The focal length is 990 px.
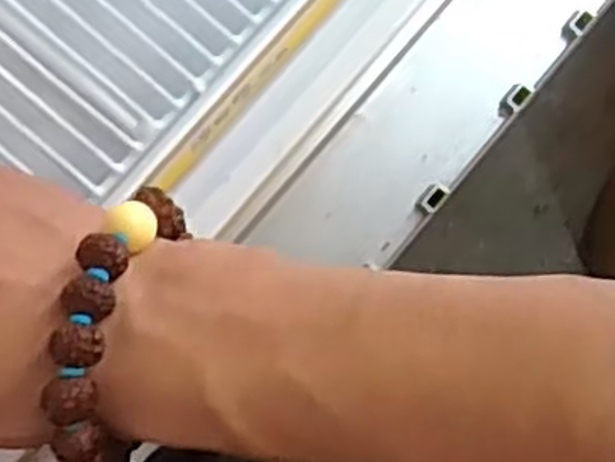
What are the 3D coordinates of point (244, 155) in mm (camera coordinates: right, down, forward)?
(-24, -31, 401)

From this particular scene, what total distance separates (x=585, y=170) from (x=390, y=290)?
0.471 metres

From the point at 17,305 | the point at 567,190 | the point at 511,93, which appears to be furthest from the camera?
the point at 567,190

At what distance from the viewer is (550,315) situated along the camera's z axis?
0.815 feet

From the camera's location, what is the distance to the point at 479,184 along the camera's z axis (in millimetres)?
696

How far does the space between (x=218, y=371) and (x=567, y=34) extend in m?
0.285

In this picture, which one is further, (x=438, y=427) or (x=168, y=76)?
(x=168, y=76)

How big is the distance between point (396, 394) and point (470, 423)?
0.068ft

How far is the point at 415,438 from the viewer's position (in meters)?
0.254

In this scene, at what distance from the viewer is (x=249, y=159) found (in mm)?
400

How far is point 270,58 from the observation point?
1.259 feet

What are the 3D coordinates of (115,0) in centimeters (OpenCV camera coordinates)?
(-7.4, -9.0, 39.0)

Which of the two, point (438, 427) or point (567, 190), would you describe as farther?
point (567, 190)

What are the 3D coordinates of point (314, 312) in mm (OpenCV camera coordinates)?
(2, 22, 276)

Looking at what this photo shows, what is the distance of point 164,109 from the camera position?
38.2cm

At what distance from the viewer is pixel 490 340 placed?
25.0cm

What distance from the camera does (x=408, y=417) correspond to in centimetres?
25.4

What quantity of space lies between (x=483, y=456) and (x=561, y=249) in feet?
1.527

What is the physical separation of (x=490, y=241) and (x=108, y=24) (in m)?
0.383

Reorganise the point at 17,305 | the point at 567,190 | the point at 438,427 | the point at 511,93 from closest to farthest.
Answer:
the point at 438,427, the point at 17,305, the point at 511,93, the point at 567,190

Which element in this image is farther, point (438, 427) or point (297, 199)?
point (297, 199)

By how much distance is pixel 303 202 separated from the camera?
1.554 ft

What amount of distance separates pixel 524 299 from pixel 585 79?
18.65 inches
